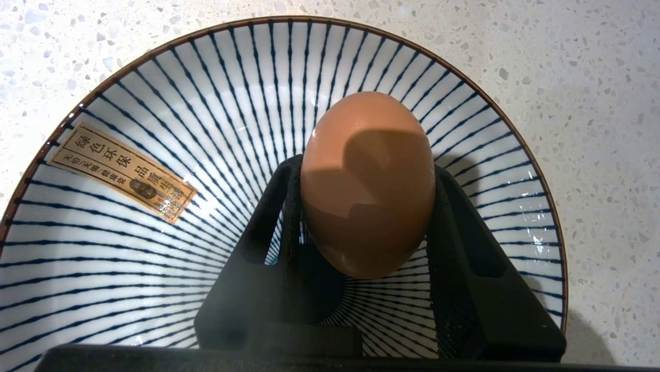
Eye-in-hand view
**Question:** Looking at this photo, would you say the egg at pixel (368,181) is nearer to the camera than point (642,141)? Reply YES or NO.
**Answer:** YES

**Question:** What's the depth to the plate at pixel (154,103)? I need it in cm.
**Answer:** About 10.9cm

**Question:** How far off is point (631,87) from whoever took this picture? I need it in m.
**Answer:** About 0.164m

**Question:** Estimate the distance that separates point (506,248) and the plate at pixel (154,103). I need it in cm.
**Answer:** About 13.7cm

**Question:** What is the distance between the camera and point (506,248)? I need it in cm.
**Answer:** About 12.8cm

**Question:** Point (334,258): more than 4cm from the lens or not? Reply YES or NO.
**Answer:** YES

